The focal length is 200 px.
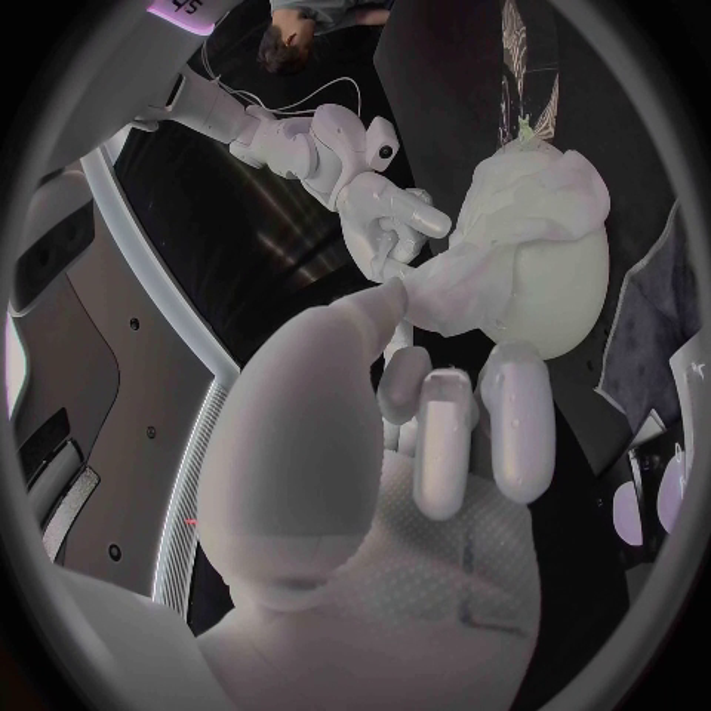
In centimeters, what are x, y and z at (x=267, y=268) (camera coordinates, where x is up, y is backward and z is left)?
(41.6, -107.1, 54.2)

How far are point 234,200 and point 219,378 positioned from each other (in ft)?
3.112

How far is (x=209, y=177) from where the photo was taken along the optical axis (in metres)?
0.714

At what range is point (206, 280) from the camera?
1.039m

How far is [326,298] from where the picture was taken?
1.220 meters

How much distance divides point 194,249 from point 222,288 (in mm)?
274

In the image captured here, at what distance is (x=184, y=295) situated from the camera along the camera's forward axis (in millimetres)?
1041

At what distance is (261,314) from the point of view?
1237 millimetres

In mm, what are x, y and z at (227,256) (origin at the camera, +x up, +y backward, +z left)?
(474, -983, 779)

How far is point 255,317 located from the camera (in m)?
1.244

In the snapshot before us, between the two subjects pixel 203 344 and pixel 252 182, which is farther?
pixel 203 344

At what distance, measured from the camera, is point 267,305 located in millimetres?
1210

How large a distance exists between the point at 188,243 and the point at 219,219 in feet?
0.879

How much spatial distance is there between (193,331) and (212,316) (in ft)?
0.541

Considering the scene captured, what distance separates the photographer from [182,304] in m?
1.027

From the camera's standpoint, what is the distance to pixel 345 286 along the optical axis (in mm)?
1199

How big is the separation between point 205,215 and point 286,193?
1.620 ft

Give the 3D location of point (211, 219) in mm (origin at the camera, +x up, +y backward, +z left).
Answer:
(614, -844, 829)

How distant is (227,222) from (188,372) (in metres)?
0.772
